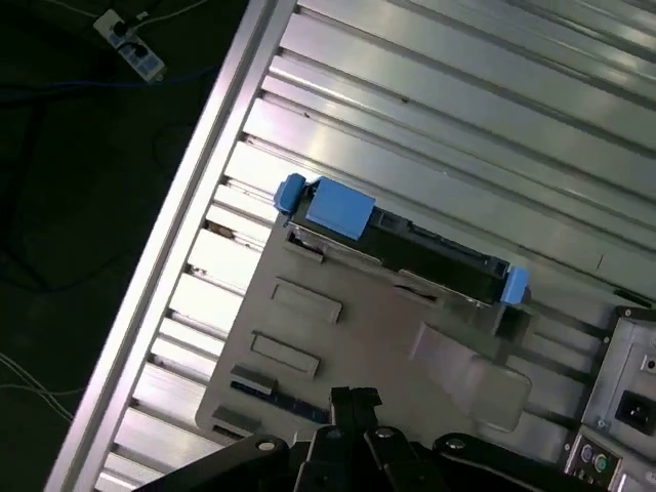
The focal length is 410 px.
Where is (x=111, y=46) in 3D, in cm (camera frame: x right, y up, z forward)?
(-61.6, 58.7, 115.8)

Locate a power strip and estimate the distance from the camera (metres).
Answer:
(128, 47), 1.142 metres

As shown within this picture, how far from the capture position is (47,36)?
1158 mm

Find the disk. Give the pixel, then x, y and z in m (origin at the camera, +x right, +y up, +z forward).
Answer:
(431, 251), at (0.048, -0.001, 0.184)

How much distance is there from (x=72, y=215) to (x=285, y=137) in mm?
1065

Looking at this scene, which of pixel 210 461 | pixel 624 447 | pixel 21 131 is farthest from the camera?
pixel 21 131

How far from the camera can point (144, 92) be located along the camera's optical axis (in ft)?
3.82

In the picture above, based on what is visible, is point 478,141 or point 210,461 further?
point 478,141

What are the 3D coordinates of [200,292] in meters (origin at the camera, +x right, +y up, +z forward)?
(-0.103, -0.035, 0.336)

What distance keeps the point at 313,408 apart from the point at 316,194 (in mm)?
204

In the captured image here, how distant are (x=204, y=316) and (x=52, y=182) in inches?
42.92

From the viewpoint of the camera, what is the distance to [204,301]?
336 mm

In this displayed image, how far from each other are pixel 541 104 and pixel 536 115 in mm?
12

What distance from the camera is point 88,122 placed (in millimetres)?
1157

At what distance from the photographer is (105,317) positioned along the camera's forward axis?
3.781 ft

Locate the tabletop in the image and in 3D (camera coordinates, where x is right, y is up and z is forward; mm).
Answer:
(461,113), at (115, 116, 343)

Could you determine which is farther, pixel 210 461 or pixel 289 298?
pixel 289 298

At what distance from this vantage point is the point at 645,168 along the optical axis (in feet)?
1.12

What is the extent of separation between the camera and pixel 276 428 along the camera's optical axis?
0.32m

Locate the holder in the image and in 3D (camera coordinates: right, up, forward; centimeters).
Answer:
(358, 328), at (2.6, -6.3, 32.7)

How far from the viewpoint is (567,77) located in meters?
0.34
